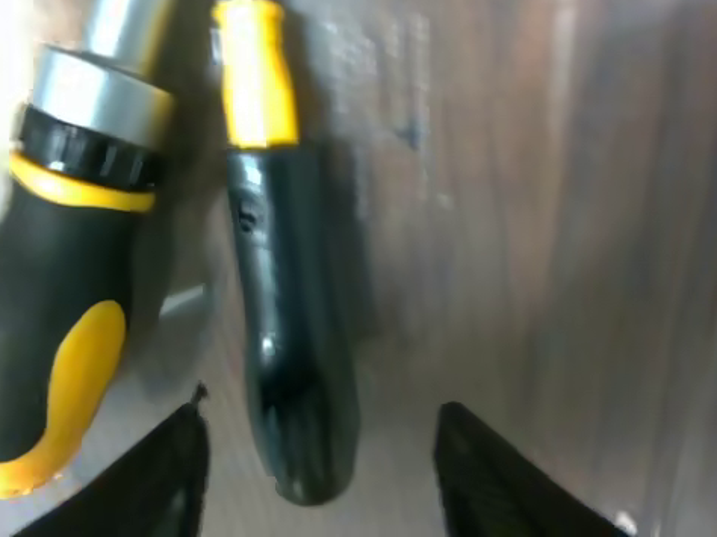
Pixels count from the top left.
1. Using the camera on my hand, how far up or down is the slim black screwdriver at (280, 297) from where I point?
From the hand camera's perspective, the slim black screwdriver at (280, 297) is offset from the gripper centerline by 2.8 cm up.
2. My fingers vs the fat yellow-and-black screwdriver at (38, 341): how far apart, left to right?
To be in line with the fat yellow-and-black screwdriver at (38, 341), the fingertips should slide 4.7 cm to the left.
3. distance left right from fingers to the slim black screwdriver at (280, 297)?
In the left-right direction, the slim black screwdriver at (280, 297) is displaced from the claw by 0.7 cm to the left.
4. Along the direction of approach, how far does the slim black screwdriver at (280, 297) lie ahead of the tips?
Only counting the approach direction, the slim black screwdriver at (280, 297) is forward of the fingertip plane by 0.8 cm.
5. Along the gripper frame's vertical axis, how far is the fat yellow-and-black screwdriver at (38, 341) from where the gripper points?
From the hand camera's perspective, the fat yellow-and-black screwdriver at (38, 341) is offset from the gripper centerline by 2.5 cm up.
